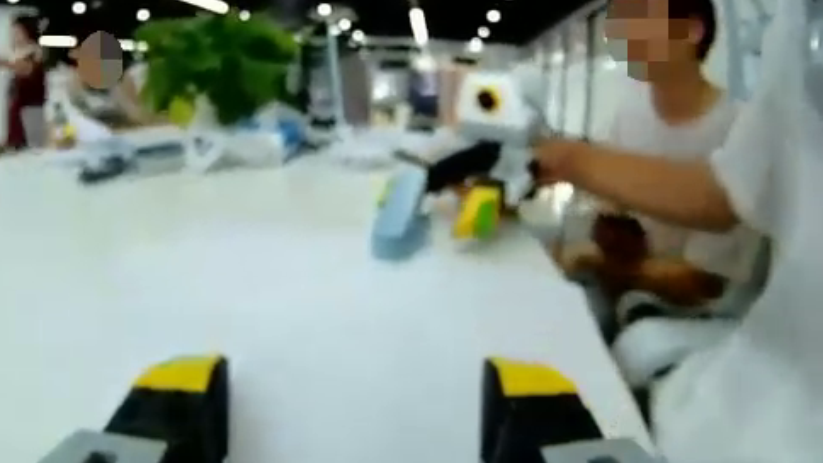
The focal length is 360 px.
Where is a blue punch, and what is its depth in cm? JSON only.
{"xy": [400, 227], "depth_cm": 22.0}
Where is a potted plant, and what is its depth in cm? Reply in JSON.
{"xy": [227, 62], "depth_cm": 49.4}
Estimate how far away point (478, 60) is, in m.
5.712
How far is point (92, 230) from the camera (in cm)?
25.3
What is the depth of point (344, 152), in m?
0.573
